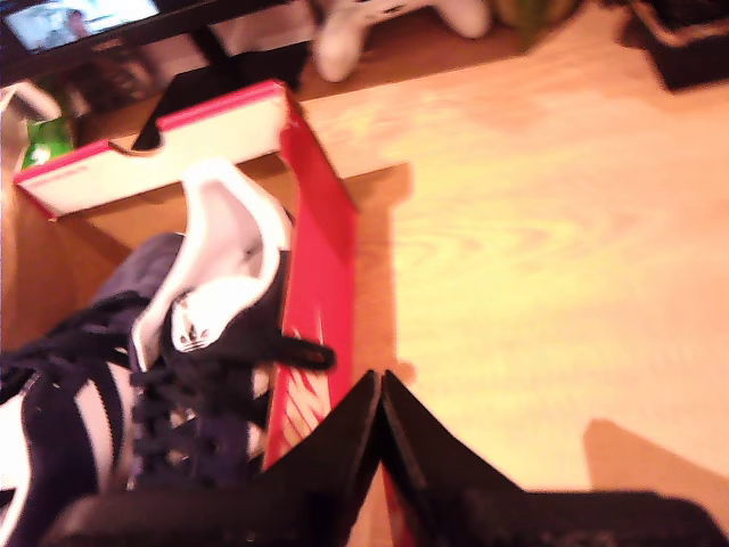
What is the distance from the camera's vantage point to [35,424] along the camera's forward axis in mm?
209

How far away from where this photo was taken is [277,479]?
8.1 cm

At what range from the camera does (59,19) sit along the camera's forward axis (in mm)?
420

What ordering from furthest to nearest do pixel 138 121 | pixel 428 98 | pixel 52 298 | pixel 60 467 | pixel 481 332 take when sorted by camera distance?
1. pixel 138 121
2. pixel 428 98
3. pixel 52 298
4. pixel 481 332
5. pixel 60 467

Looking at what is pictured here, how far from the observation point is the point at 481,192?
0.35 meters

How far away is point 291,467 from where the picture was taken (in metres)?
0.08

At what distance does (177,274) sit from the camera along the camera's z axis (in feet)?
0.87

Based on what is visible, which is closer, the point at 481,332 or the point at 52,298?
the point at 481,332

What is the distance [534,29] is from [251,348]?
13.68 inches

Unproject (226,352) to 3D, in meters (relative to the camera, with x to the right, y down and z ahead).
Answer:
(-0.061, 0.033, 0.217)

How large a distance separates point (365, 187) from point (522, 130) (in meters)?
0.12

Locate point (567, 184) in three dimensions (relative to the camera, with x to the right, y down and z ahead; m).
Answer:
(0.123, -0.056, 0.325)

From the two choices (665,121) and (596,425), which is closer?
(596,425)

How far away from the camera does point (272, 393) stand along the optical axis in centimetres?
23.4

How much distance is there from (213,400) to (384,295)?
0.14 metres

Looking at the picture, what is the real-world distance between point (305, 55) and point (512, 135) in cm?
27.3

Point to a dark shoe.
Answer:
[171,386]

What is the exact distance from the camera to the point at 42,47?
1.459 feet
